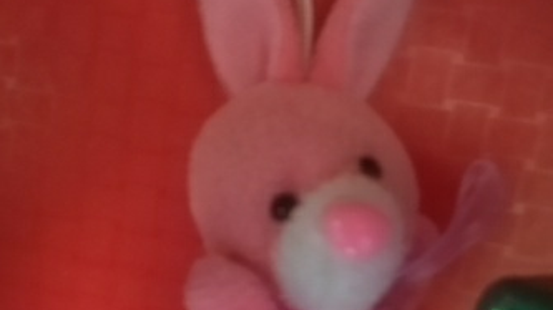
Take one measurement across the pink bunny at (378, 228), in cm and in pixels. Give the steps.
Real span ≈ 4.1 cm
Opposite edges: (198, 224), (482, 231)
Span in the image = √((482 - 198)² + (231 - 224)²) = 284 px
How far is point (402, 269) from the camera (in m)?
0.076
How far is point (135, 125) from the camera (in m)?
0.100
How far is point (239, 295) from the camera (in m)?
0.069
